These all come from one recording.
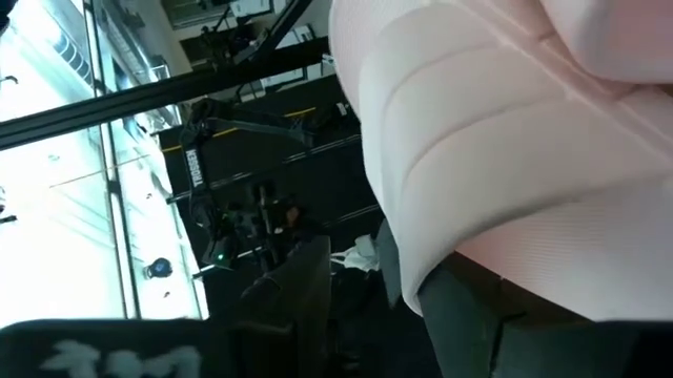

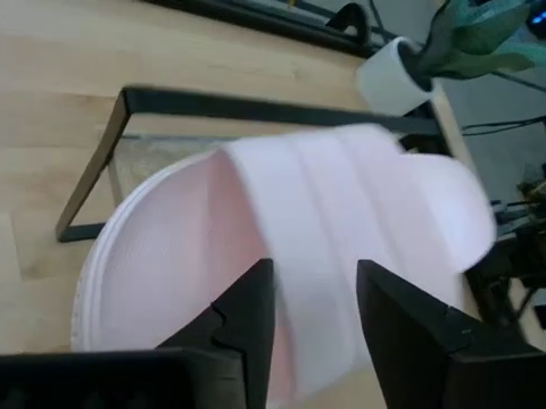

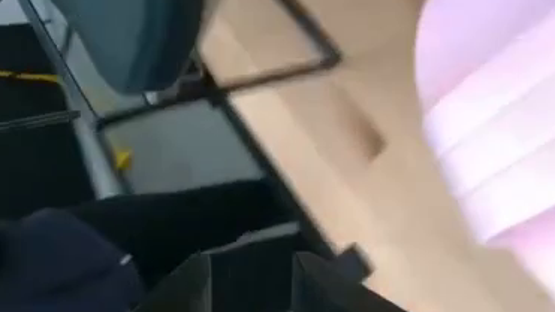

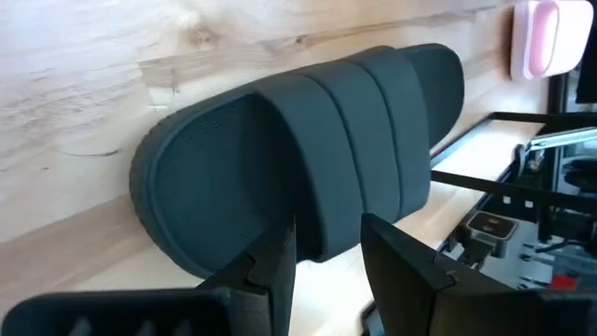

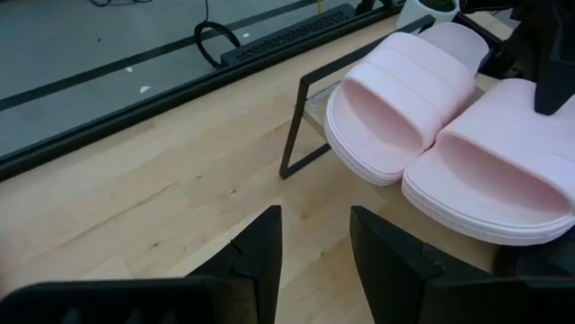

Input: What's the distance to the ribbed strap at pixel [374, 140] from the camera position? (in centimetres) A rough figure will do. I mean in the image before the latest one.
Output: ~13 cm.
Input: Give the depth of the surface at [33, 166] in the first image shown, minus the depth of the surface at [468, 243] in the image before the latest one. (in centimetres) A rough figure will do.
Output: 271 cm.
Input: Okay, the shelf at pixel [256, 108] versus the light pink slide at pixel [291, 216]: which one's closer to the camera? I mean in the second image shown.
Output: The light pink slide.
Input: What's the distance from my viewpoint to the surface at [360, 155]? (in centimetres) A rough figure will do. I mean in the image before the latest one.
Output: ~13 cm.
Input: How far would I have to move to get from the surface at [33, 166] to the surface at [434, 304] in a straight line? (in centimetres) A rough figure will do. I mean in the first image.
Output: ~406 cm.
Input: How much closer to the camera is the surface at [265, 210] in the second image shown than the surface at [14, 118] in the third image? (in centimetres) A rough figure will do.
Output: 217 cm.
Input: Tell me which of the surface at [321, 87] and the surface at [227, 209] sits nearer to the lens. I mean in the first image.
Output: The surface at [227, 209].
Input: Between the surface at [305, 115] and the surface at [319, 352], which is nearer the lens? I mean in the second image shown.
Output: The surface at [319, 352].
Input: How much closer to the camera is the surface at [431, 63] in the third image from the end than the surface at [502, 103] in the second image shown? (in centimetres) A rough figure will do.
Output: 306 cm.
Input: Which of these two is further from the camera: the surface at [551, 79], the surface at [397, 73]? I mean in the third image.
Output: The surface at [397, 73].
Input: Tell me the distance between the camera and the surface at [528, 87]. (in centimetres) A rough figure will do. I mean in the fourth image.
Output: ~50 cm.
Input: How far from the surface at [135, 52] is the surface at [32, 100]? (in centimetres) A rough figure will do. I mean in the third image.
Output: ~251 cm.
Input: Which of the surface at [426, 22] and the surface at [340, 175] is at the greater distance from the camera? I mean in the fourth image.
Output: The surface at [426, 22].
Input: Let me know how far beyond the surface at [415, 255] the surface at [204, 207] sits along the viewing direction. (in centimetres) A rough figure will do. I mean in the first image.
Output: ~64 cm.
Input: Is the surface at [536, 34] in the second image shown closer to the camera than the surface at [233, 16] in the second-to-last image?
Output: No.
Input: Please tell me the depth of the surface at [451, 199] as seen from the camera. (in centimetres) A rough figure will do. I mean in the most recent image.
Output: ~21 cm.
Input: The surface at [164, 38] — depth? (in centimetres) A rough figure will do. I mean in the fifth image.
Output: ~172 cm.
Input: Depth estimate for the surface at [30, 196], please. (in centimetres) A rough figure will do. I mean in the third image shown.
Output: ~217 cm.
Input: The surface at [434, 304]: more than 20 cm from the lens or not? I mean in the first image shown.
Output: No.
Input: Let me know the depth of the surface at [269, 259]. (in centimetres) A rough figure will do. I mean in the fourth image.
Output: ~7 cm.
